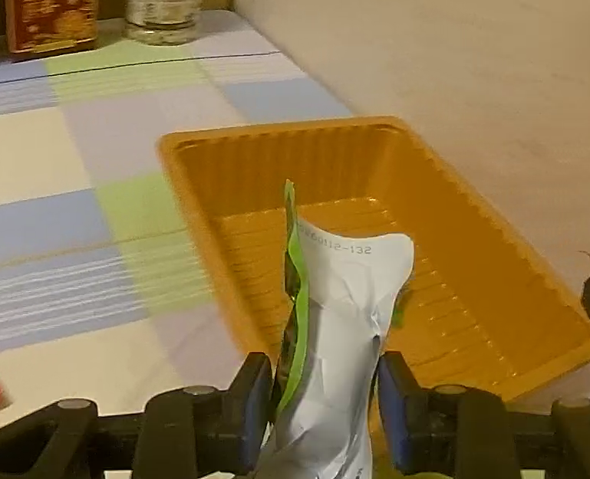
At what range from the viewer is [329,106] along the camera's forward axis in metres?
0.61

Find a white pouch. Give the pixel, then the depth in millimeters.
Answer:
[343,355], 150 millimeters

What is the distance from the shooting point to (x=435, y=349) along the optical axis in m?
0.38

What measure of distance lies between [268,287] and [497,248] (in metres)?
0.16

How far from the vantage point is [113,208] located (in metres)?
0.44

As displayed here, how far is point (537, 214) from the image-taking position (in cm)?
43.7

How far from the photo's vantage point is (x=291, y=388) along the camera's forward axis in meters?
0.14

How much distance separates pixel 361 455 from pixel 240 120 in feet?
1.52

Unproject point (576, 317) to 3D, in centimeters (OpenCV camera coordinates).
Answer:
(17.5, 5.0, 32.5)

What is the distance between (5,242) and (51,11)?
1.063ft

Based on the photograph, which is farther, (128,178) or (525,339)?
(128,178)

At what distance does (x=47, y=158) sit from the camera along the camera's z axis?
470mm

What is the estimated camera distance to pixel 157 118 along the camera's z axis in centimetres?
54.5

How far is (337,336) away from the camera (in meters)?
0.15

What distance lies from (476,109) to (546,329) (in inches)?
8.25

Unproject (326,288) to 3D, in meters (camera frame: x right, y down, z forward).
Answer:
(0.009, 0.014, 0.160)

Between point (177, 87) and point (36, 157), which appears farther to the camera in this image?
point (177, 87)

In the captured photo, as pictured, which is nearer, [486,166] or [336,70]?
[486,166]
